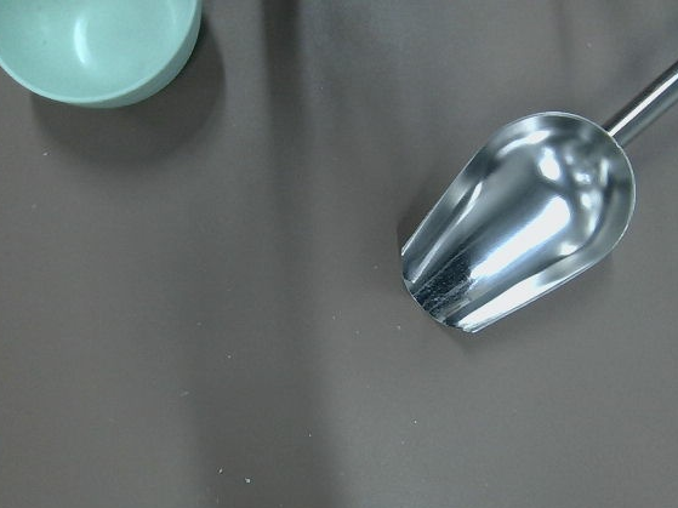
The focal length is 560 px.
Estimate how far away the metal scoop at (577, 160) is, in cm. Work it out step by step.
Real size ≈ 8.5 cm
Edges: (546, 111), (623, 234)
Size in pixels = √((623 - 546)² + (234 - 111)²) = 145 px
Distance from the camera = focal length × real size / size in pixels = 560 × 8.5 / 145 = 32.8 cm
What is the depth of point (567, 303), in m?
0.370
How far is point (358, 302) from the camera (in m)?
0.376
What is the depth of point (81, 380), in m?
0.383
